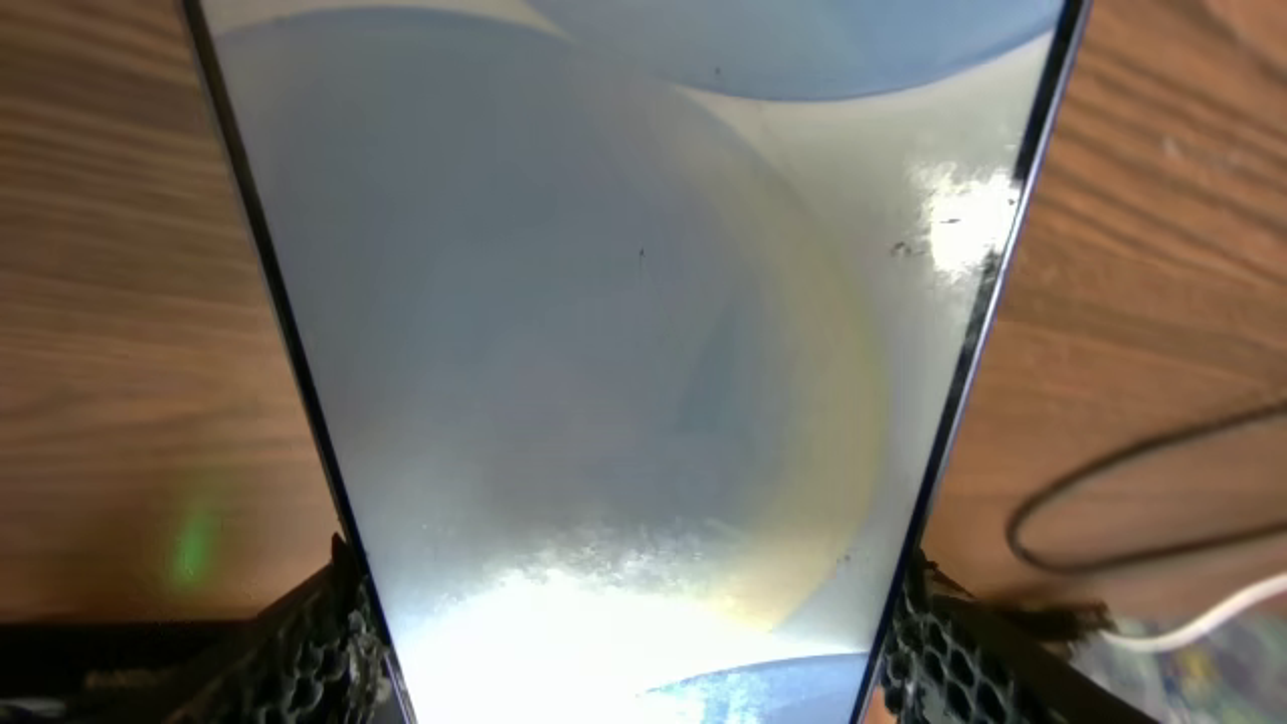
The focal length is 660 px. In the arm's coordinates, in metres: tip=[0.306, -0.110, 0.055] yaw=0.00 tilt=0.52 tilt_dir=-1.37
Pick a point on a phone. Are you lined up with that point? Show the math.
Phone: pixel (632, 218)
Going straight down, the gripper lands at: (638, 594)
Offset right in the image ≈ 0.002 m
Offset up in the image ≈ 0.048 m
Image right, in the arm's axes = (cos(yaw), sin(yaw)) = (cos(0.00), sin(0.00)) = (1.000, 0.000)
Image up, in the arm's axes = (-sin(yaw), cos(yaw)) = (0.000, 1.000)
Move = offset right × image right + offset up × image up = 0.002 × (1.000, 0.000) + 0.048 × (0.000, 1.000) = (0.002, 0.048) m
New position = tip + move = (0.306, -0.110) + (0.002, 0.048) = (0.308, -0.062) m
Length of the move = √(0.002² + 0.048²) = 0.048 m
Lined up (within 0.02 m)? 0.048 ≥ 0.02, so no
